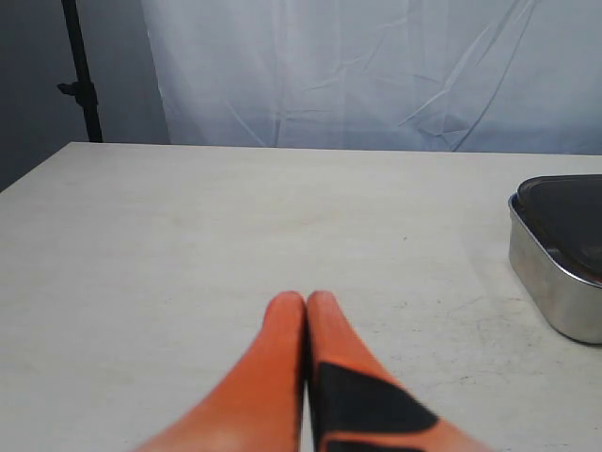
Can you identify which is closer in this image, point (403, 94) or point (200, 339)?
point (200, 339)

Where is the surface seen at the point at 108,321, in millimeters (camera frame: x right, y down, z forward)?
(-161, 97, 392)

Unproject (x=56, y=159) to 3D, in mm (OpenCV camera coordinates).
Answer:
(-354, -67, 681)

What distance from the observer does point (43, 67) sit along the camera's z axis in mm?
809

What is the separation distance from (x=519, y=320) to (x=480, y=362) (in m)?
0.064

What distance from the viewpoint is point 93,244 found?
0.491 m

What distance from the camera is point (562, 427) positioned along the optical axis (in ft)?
1.007

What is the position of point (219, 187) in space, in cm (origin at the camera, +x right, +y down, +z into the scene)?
(-10.4, -2.3, 60.1)

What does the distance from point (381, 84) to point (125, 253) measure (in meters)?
0.459

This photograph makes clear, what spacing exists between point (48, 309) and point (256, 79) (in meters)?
0.470

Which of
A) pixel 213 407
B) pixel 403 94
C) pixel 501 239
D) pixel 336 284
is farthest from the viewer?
pixel 403 94

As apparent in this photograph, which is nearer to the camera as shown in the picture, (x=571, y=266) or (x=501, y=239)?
(x=571, y=266)

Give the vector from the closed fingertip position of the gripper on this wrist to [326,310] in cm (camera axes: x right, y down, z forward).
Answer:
(0.4, -0.8, -1.5)

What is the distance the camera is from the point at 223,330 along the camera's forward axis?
0.382m

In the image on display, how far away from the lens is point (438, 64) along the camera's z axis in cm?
70.2

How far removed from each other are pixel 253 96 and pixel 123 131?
9.64 inches

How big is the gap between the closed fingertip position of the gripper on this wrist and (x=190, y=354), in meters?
0.269

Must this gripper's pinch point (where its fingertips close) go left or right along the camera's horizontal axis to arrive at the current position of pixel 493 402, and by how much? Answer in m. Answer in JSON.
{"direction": "right", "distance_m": 0.132}

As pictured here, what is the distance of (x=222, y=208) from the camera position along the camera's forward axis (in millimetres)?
555

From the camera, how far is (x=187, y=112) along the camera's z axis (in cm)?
78.6

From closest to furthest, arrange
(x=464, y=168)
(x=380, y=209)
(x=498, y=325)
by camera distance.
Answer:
(x=498, y=325)
(x=380, y=209)
(x=464, y=168)

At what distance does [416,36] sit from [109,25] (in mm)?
467

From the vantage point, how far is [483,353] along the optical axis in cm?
36.1

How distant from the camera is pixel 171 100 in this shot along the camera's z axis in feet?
2.553

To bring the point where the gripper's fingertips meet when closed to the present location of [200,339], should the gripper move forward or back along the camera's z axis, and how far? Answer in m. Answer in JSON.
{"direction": "forward", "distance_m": 0.254}

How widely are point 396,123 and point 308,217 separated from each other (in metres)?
0.297

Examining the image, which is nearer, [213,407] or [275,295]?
[213,407]
